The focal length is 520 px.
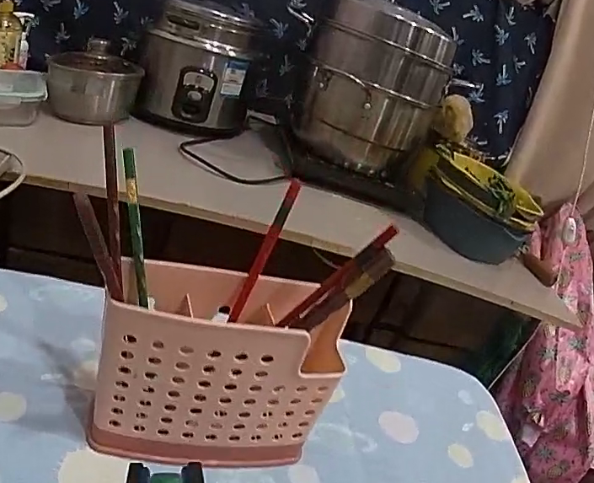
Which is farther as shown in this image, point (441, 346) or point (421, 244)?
point (441, 346)

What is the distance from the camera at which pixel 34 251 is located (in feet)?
2.708

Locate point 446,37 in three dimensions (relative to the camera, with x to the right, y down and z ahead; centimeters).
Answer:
(29.6, -38.6, 89.9)

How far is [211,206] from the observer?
0.742m

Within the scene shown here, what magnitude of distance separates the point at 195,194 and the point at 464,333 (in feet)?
2.088

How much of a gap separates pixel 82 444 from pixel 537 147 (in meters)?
1.258

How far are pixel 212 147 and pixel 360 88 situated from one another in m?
0.302

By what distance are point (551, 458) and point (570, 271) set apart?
0.426m

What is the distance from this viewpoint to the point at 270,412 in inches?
15.01

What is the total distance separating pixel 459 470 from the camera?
48.9cm

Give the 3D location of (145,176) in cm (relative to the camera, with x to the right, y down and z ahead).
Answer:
(-22.5, -10.3, 76.3)

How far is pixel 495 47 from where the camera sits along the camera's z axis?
1.203 metres

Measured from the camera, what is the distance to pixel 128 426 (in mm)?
356

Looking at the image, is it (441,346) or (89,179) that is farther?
(441,346)

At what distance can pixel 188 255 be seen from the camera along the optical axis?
2.826ft

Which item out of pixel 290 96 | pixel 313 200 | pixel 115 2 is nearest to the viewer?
pixel 313 200

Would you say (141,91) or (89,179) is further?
(141,91)

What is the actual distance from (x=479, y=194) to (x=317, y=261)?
1.072 feet

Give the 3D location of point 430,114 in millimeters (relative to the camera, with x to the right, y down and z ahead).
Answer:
(268, -251, 975)

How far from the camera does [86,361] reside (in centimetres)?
44.1

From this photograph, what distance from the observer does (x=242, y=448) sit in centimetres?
39.4

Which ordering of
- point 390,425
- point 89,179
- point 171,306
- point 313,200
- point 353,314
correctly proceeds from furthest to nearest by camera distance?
1. point 353,314
2. point 313,200
3. point 89,179
4. point 390,425
5. point 171,306

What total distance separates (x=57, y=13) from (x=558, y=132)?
50.02 inches
